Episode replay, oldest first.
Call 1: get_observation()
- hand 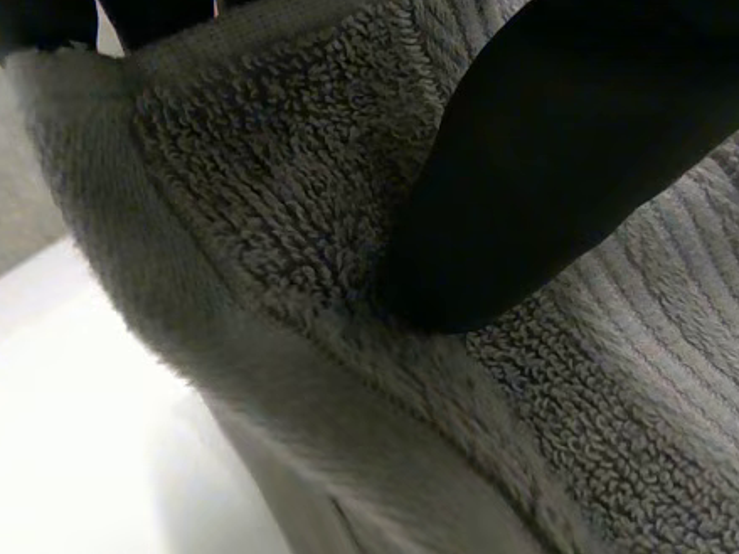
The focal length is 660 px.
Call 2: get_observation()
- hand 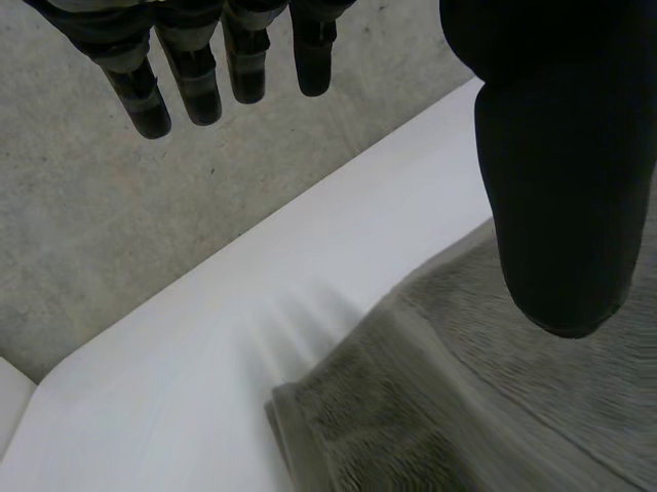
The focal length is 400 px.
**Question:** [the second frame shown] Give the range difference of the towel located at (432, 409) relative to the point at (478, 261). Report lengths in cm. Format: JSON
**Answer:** {"answer_cm": -7.6}

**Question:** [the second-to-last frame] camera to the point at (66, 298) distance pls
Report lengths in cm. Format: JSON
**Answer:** {"answer_cm": 43.3}

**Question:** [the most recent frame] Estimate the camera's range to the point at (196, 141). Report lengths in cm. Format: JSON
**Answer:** {"answer_cm": 54.7}

